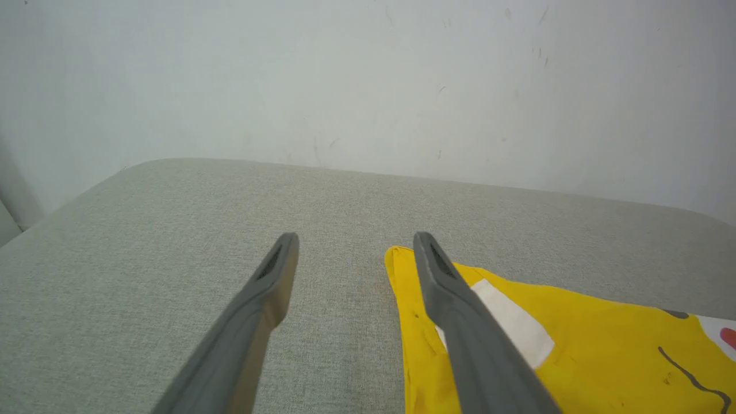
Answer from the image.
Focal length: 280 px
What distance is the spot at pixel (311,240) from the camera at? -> About 27.8 cm
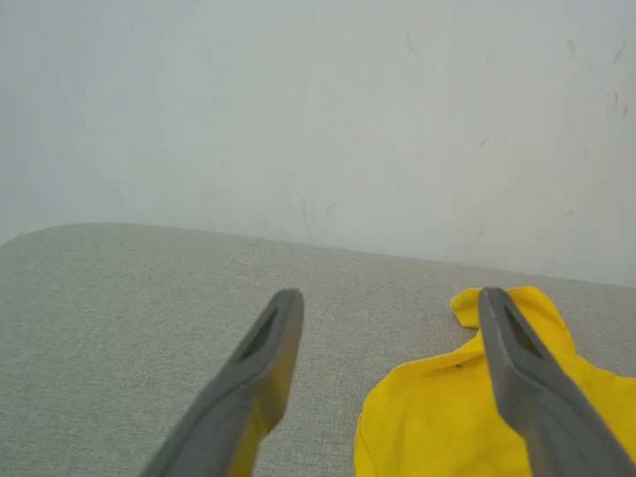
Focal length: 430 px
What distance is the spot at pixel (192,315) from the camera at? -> About 35.7 cm
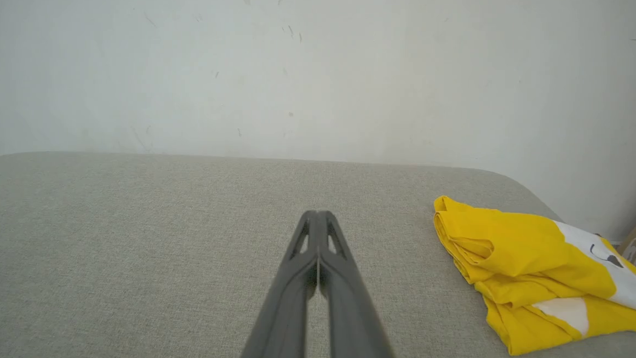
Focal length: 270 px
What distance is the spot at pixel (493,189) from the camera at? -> About 43.3 cm
